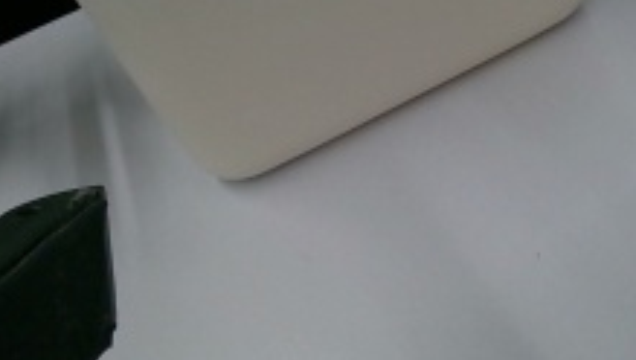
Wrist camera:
Question: Determine whether the point at (x=335, y=332) is positioned farther from the camera than the point at (x=512, y=13). Write 1 for yes and 0 for no.
Answer: 0

Question: Quick one: depth of the point at (x=236, y=97)?
Answer: About 29.6 cm.

Question: Estimate the real-world distance between the point at (x=236, y=97) and the point at (x=137, y=132).
Answer: About 13.5 cm.

Question: How far into the scene is the point at (x=338, y=82), counting from the camera?
Answer: About 30.8 cm.

Question: The point at (x=184, y=15) from the point at (x=338, y=82), distance?
Answer: About 8.3 cm.

